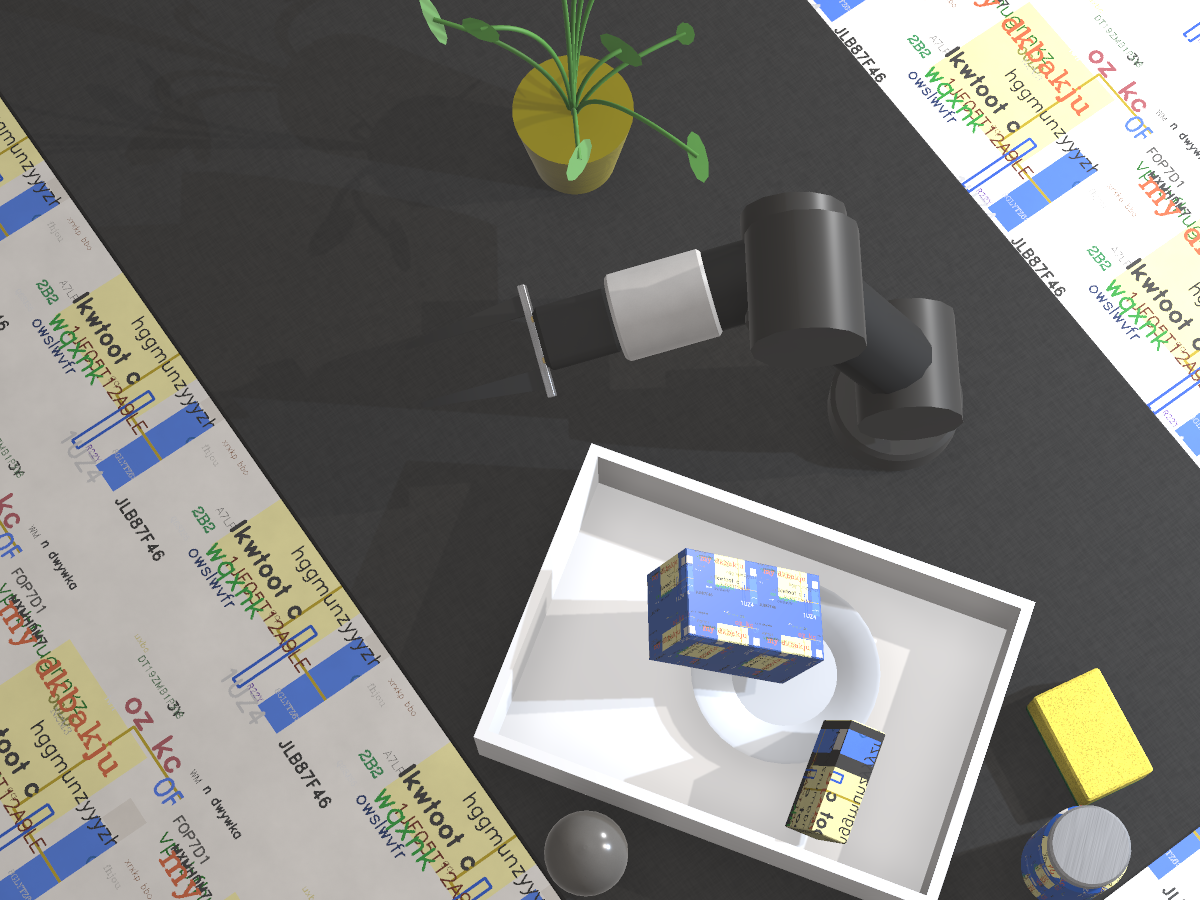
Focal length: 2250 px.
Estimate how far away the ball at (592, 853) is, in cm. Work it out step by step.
True size: about 6.5 cm
Edge pixels: (544, 853), (627, 853)
Size in pixels = 627 - 544 = 83 px
Depth = focal length * true size / size in pixels = 2250 * 6.5 / 83 = 176.2 cm
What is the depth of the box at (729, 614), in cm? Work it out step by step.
True size: about 13.9 cm
Edge pixels: (648, 600), (821, 631)
Size in pixels = sqrt((821 - 648)^2 + (631 - 600)^2) = 176 px
Depth = focal length * true size / size in pixels = 2250 * 13.9 / 176 = 177.7 cm
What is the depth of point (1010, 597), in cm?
179.9
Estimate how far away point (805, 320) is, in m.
1.611
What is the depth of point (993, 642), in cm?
186.1
